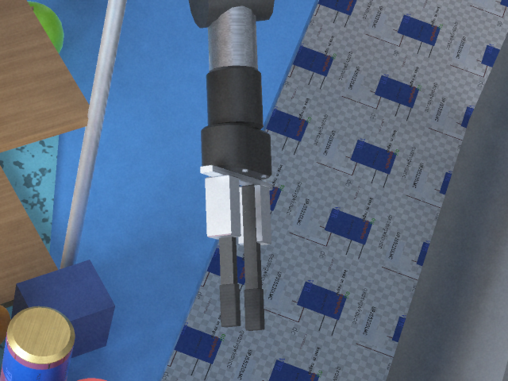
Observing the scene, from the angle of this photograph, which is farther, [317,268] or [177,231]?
[317,268]

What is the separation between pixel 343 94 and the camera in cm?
301.2

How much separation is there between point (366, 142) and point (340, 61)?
171mm

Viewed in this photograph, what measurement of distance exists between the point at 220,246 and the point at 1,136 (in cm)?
22.6

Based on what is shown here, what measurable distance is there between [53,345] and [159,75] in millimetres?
439

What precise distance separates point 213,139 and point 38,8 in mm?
294

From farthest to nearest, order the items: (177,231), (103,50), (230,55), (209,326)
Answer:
(209,326), (177,231), (230,55), (103,50)

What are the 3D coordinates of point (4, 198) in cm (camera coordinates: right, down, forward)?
(-22.5, 0.7, 165.4)

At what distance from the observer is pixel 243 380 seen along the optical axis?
2.645 metres

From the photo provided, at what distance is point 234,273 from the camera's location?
152.0 cm

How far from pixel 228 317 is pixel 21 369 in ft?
0.602

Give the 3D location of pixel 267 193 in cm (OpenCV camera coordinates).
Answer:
(1.1, 0.2, 157.9)

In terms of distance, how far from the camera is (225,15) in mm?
1561

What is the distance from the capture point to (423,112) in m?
3.020

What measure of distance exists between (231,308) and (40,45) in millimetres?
266

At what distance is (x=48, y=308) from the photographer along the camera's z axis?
1446mm

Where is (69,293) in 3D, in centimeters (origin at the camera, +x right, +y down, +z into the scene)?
(-15.5, 8.6, 154.0)

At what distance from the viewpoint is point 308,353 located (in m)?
2.694

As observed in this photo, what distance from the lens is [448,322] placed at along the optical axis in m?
1.996

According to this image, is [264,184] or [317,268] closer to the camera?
[264,184]

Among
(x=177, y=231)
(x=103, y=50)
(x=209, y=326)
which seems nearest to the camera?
(x=103, y=50)

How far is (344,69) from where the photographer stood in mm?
3045
